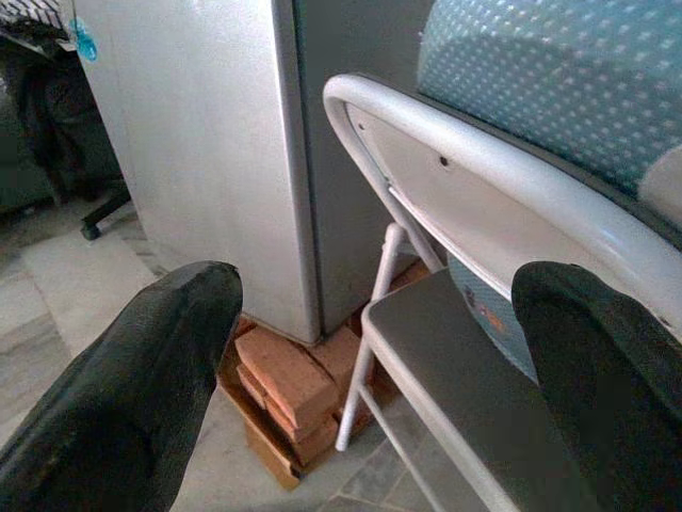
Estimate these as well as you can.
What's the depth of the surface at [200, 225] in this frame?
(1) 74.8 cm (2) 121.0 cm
1
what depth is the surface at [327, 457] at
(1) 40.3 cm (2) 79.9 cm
2
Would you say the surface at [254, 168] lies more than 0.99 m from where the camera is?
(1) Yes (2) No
2
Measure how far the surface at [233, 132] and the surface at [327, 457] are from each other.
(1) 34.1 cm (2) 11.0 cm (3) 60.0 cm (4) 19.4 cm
3
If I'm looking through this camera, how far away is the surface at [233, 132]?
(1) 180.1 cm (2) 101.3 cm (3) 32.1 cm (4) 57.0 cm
4
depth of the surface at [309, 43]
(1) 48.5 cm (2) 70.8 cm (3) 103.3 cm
1
